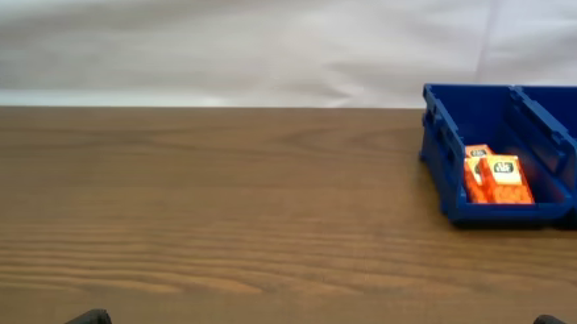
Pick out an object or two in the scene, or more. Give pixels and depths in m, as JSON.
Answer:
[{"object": "tray", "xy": [559, 169], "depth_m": 0.352}]

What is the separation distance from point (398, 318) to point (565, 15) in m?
0.456

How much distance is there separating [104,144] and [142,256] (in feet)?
0.754

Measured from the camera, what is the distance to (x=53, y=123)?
59.0cm

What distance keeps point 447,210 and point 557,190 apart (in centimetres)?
9.2

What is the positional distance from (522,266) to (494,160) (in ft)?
0.338

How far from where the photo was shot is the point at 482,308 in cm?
29.4

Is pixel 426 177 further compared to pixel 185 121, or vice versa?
pixel 185 121

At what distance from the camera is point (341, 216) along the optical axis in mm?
395

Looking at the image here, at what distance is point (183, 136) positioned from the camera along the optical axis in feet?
1.804

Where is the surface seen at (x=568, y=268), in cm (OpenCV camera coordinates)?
(22.4, 8.5, 32.4)

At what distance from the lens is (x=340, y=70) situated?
0.569 metres

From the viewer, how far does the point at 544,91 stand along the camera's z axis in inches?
17.93

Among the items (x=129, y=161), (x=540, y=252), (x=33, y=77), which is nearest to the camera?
(x=540, y=252)

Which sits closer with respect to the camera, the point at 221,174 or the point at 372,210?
the point at 372,210

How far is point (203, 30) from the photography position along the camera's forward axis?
555 mm

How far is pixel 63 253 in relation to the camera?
36.6 cm

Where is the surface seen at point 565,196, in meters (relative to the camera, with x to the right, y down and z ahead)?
(0.230, 0.029, 0.338)
